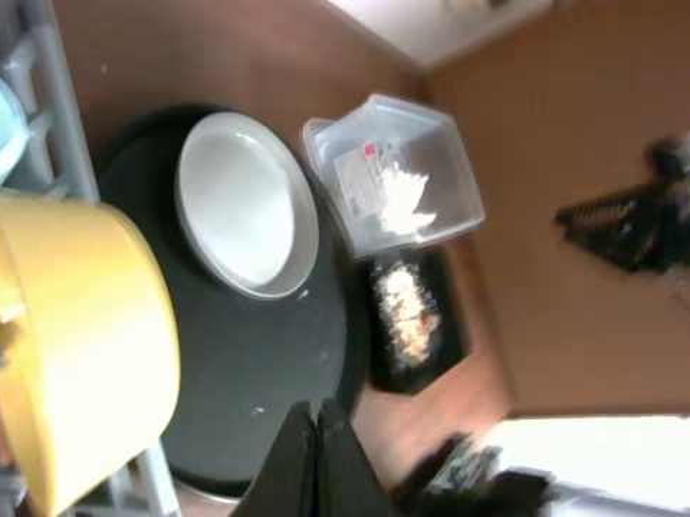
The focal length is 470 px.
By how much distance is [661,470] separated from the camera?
34.74 inches

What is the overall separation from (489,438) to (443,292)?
0.967 feet

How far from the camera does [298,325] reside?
1.609ft

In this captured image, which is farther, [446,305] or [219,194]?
[446,305]

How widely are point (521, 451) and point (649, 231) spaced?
0.728 meters

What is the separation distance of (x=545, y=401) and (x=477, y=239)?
1.234 feet

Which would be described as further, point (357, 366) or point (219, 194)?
point (357, 366)

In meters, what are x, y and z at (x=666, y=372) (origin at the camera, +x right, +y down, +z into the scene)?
(0.593, 0.212, 0.888)

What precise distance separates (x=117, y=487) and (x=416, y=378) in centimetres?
47.6

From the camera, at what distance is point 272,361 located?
0.447 metres

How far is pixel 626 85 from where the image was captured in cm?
91.9

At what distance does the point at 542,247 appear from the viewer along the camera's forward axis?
1.010 meters

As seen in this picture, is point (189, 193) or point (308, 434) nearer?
point (308, 434)

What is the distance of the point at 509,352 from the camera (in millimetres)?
1052

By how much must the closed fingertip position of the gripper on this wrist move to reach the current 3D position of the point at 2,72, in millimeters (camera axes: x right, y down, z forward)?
(-183, -137, 150)

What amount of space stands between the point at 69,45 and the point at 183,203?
0.147 meters

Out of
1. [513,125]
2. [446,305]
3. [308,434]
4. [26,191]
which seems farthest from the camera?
[513,125]

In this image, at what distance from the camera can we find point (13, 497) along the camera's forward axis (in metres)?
0.240

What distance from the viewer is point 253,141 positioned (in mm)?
491

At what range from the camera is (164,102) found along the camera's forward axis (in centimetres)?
41.4

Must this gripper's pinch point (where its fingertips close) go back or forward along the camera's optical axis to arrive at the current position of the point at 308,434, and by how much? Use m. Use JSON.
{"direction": "back", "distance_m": 0.019}

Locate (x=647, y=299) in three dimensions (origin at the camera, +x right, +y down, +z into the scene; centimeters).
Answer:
(57.1, 7.8, 90.8)

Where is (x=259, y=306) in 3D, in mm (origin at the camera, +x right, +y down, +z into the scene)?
(-83, 47, 449)

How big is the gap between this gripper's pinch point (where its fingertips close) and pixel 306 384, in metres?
0.400

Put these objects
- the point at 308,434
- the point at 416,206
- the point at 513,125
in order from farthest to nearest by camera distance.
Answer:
the point at 513,125 > the point at 416,206 > the point at 308,434

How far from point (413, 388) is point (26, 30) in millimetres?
554

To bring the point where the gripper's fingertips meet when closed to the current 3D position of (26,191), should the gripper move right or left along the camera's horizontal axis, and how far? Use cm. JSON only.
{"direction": "left", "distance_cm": 16.9}
